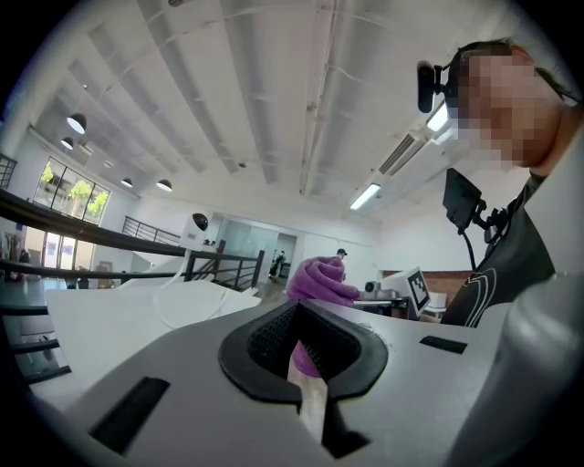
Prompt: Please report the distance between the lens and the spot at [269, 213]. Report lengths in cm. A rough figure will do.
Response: Approximately 483 cm.

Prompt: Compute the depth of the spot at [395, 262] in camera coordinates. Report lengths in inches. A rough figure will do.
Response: Approximately 135 in.

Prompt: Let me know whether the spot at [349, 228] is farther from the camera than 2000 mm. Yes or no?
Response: Yes.

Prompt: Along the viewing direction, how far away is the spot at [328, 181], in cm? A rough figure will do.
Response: Approximately 398 cm.

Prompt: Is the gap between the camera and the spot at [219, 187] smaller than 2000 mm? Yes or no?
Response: No.

